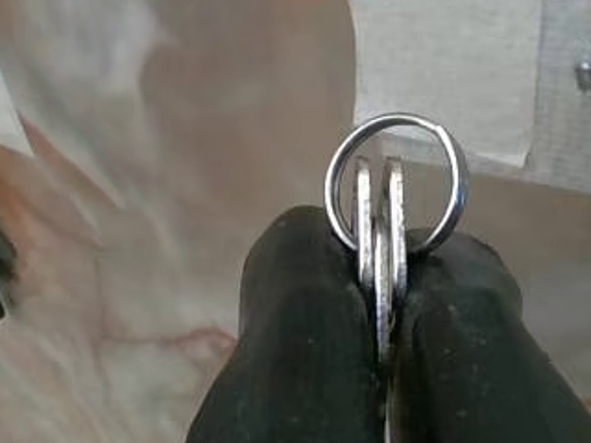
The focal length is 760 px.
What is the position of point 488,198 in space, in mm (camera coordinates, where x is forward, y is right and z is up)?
(137, 36, 4)

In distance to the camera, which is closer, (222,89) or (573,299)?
(573,299)

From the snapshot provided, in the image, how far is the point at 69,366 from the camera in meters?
0.285

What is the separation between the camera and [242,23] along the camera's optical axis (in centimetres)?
14.9

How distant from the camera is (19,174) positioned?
0.759ft

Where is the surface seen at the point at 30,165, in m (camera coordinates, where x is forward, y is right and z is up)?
(0.225, -0.081, 0.017)

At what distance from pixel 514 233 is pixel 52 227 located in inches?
6.12

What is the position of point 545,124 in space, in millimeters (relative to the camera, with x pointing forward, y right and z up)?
(123, 42, 16)

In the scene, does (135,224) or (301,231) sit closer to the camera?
(301,231)

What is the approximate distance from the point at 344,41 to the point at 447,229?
5.1cm

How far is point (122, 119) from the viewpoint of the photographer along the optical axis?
188 millimetres

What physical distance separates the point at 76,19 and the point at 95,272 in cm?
8.9

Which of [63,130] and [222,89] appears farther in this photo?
[63,130]

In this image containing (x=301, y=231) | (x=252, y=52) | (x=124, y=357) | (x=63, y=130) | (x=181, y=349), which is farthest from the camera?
(x=124, y=357)

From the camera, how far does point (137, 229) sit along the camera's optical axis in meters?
0.210

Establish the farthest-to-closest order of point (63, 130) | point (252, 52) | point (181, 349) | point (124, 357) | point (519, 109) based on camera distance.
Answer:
1. point (124, 357)
2. point (181, 349)
3. point (63, 130)
4. point (252, 52)
5. point (519, 109)

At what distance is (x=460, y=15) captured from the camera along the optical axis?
4.78 inches

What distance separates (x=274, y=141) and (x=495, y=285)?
8.4 centimetres

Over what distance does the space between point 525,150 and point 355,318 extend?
2.54 inches

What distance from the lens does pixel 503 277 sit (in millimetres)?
93

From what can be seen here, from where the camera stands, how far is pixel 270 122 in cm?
15.9

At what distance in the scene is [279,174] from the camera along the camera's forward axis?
0.166 metres

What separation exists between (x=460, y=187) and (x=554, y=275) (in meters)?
0.040
